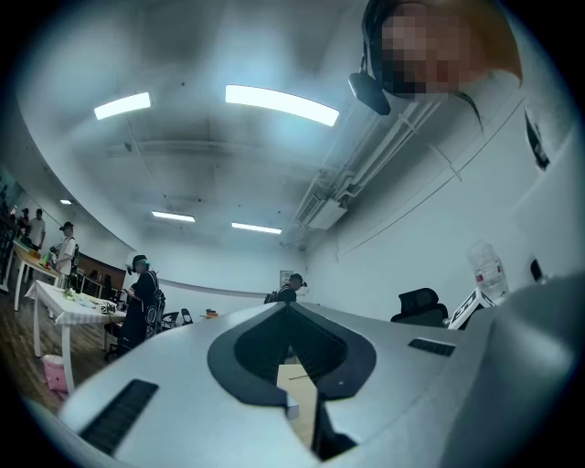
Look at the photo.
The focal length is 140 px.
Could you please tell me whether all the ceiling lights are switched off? No, they are on.
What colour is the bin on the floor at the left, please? Pink
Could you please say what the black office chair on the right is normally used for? Sitting on
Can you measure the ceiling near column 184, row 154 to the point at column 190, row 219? 157cm
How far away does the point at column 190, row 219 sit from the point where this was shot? 293cm
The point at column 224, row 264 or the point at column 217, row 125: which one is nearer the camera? the point at column 217, row 125
